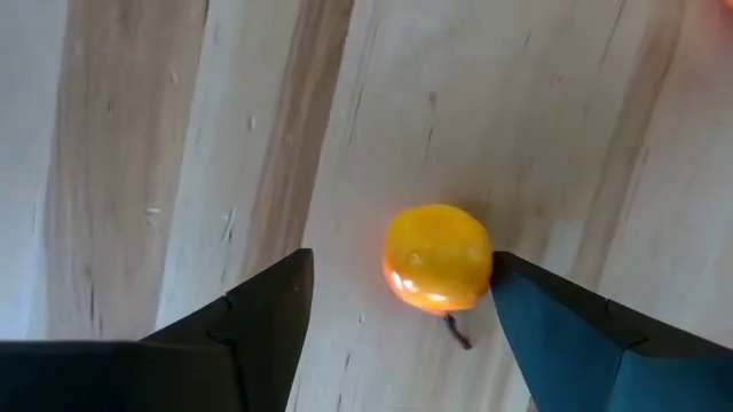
**displacement to the small orange fruit, fingertip origin, gripper axes
I need it in cm. Positive means right and up and forward.**
0.8, 0.9, -0.8

